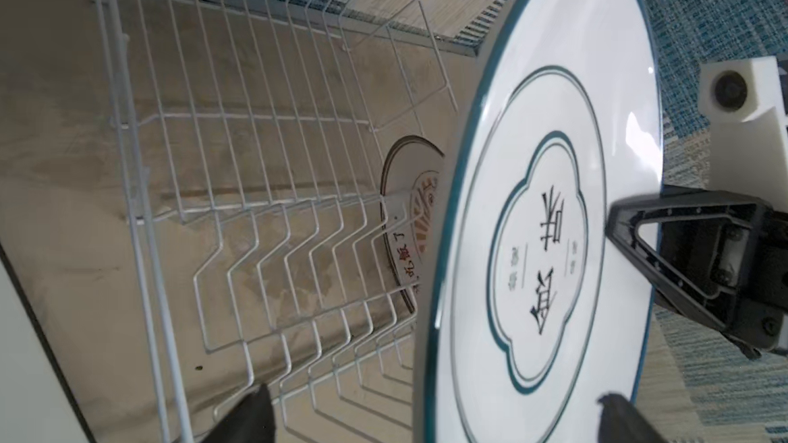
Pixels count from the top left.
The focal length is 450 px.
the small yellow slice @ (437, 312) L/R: Small yellow slice not found
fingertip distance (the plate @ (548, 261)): 7.8 centimeters
